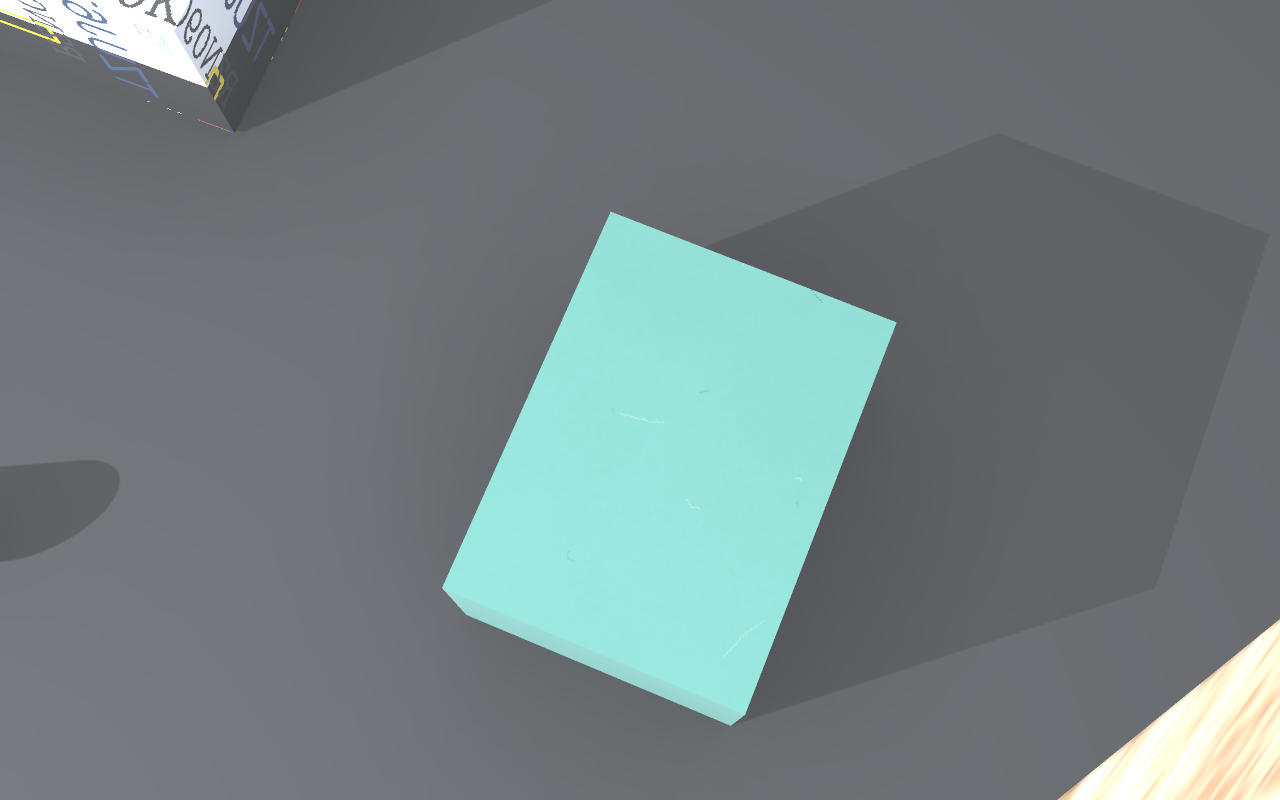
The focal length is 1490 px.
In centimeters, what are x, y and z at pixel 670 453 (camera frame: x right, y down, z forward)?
(0.5, 0.8, 22.7)

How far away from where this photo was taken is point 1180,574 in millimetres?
255

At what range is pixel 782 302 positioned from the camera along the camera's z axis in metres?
0.233

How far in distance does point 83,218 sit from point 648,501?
0.403 feet

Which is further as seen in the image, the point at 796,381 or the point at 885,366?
the point at 885,366

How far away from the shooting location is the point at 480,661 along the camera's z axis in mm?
251

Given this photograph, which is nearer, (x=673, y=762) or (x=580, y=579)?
(x=580, y=579)

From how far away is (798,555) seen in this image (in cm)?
22.3

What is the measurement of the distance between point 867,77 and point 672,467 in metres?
0.096

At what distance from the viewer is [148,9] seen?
239 mm

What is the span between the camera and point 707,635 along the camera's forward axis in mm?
220

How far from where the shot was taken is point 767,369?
0.230 metres

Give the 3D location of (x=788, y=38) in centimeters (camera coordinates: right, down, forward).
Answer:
(2.8, -6.8, 28.2)

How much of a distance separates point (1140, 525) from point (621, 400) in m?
0.096

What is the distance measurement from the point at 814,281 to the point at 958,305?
26 millimetres

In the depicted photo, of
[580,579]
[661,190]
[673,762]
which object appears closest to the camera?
[580,579]

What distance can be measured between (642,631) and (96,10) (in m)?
0.134

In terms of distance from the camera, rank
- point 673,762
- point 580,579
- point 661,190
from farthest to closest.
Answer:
point 661,190 → point 673,762 → point 580,579

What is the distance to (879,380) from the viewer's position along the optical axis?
10.40 inches

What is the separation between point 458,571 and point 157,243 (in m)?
0.095

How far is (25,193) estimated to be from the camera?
0.273m

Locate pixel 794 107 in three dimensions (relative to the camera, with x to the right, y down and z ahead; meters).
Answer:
(0.029, -0.055, 0.278)
